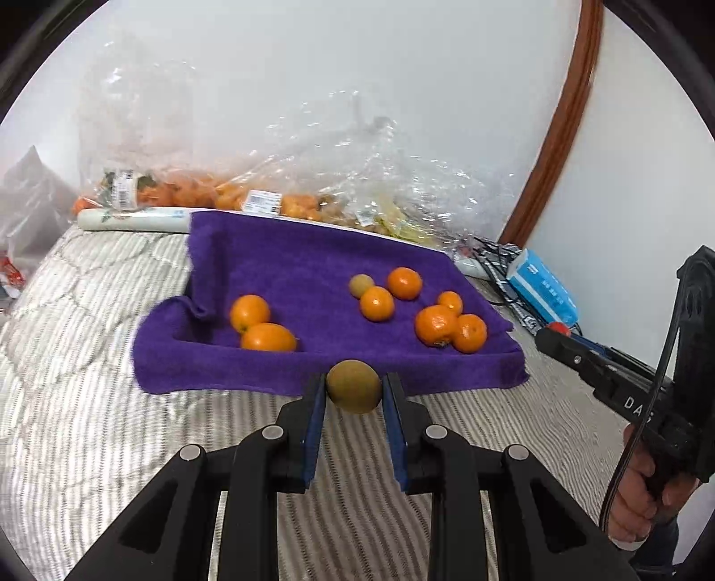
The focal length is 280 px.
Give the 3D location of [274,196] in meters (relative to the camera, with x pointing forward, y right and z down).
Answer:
(0.362, -0.114, -0.164)

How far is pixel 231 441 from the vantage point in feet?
0.493

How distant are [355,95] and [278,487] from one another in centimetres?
42.5

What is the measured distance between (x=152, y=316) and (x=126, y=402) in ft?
0.218

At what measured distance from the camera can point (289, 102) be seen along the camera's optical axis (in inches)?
12.93

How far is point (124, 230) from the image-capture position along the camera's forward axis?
0.263 m

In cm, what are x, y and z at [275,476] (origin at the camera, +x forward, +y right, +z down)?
(6.4, -2.2, 4.6)

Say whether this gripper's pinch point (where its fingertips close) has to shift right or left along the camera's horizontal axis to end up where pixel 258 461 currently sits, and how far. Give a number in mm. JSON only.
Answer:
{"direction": "left", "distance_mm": 26}

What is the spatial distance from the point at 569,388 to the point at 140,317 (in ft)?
1.792

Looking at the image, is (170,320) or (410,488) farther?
(170,320)

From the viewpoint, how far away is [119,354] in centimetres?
15.7

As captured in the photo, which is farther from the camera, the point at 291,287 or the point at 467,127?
the point at 467,127

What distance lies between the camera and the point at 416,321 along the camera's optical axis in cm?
27.3

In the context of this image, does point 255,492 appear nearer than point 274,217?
Yes

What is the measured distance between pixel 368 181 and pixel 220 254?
0.270 meters

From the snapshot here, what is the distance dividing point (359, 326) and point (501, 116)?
591mm

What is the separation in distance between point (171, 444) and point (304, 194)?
0.376 metres

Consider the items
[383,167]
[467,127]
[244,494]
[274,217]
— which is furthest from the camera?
[467,127]

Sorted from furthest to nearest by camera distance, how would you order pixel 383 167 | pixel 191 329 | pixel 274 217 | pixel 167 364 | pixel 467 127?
1. pixel 467 127
2. pixel 383 167
3. pixel 274 217
4. pixel 191 329
5. pixel 167 364

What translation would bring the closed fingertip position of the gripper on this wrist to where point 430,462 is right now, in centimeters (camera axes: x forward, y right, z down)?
(-6.1, 2.3, 1.0)

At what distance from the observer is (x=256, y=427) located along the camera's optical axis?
165 millimetres

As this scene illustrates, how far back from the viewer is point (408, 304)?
0.322 metres

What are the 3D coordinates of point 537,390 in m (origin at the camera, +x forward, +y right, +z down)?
(0.284, 0.237, 0.103)

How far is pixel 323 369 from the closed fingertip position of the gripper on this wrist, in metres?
0.057

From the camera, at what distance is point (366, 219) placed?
1.313ft

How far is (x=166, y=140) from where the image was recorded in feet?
0.862

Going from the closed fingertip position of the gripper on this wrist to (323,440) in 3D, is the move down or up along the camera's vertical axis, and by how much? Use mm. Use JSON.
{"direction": "down", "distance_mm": 55}
